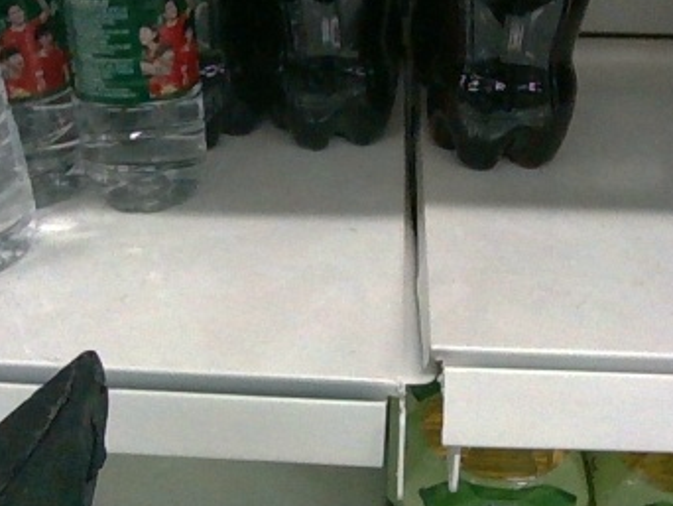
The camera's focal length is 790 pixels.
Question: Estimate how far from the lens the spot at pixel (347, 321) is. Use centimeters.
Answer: 33.5 centimeters

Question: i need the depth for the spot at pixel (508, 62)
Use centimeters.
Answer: 38.5 centimeters

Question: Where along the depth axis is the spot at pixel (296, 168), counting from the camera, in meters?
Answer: 0.440 meters

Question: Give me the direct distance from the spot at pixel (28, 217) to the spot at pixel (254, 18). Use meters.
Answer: 0.160 meters

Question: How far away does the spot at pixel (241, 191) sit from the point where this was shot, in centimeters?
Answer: 42.0 centimeters

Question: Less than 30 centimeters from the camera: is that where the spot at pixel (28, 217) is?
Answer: no

